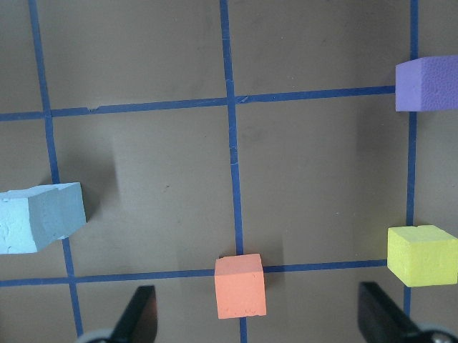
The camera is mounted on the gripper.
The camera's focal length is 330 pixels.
Operator: Looking down the gripper's axis, how far ahead of the tips is the block at <239, 274>?
a: 0.39 m
b: 0.24 m
c: 0.15 m
d: 0.63 m
Robot: b
